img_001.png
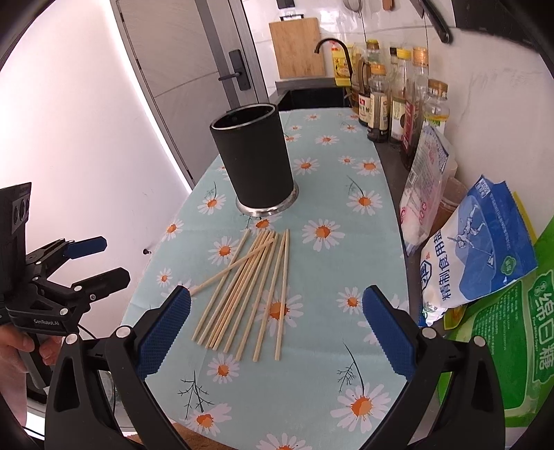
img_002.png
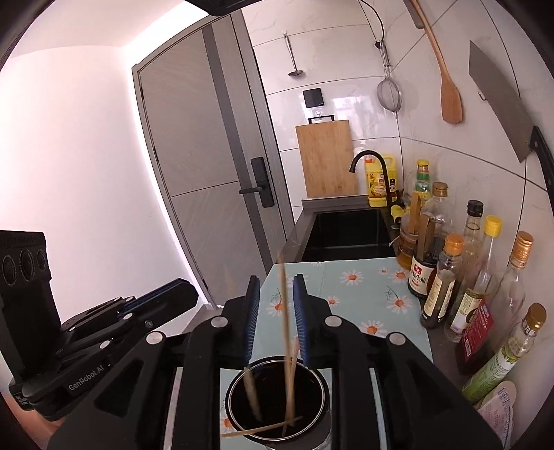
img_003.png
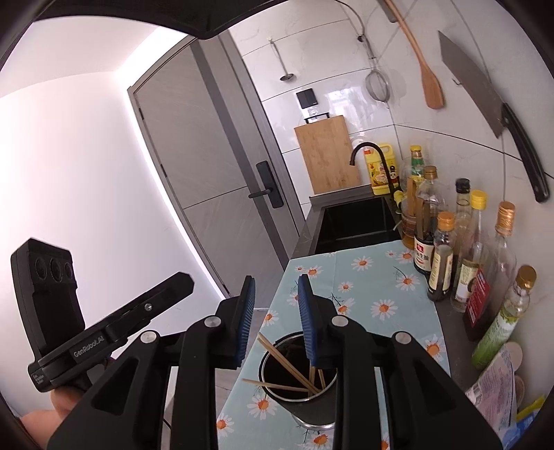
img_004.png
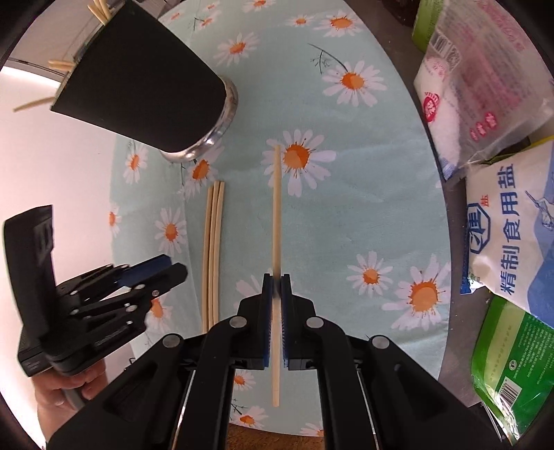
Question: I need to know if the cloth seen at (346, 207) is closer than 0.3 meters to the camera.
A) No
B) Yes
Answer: B)

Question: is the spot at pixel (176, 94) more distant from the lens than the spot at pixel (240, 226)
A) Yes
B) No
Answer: B)

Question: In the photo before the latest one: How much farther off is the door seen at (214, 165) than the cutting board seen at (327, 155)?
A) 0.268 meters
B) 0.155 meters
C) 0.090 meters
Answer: A)

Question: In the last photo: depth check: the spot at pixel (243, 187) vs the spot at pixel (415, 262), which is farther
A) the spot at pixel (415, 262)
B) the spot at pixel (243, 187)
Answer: B)

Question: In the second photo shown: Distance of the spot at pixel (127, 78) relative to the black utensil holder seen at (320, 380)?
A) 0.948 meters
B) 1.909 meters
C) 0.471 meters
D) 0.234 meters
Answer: B)

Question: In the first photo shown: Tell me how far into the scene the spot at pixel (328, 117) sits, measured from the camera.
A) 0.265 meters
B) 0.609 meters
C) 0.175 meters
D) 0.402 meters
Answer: B)

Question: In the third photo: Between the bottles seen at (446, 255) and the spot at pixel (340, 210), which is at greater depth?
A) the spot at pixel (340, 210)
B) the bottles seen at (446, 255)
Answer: A)

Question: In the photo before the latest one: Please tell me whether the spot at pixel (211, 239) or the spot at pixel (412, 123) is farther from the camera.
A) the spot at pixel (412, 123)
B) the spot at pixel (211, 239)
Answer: B)

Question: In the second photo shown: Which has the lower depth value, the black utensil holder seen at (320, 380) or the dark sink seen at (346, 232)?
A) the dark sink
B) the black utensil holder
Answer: B)

